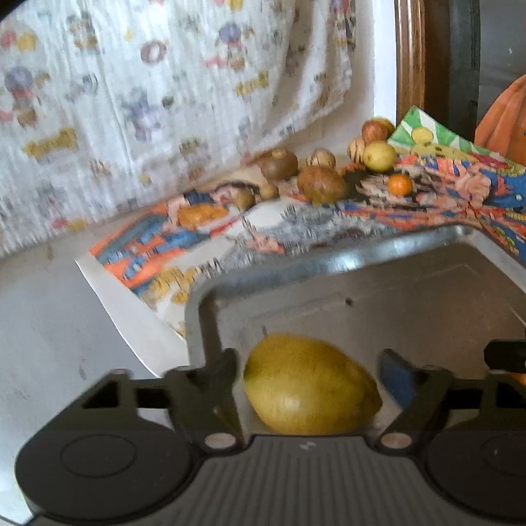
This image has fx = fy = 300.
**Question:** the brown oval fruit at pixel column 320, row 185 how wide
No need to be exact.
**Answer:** Around 64 mm

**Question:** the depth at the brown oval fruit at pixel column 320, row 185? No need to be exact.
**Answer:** Around 369 mm

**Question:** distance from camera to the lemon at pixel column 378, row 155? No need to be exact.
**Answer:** Around 474 mm

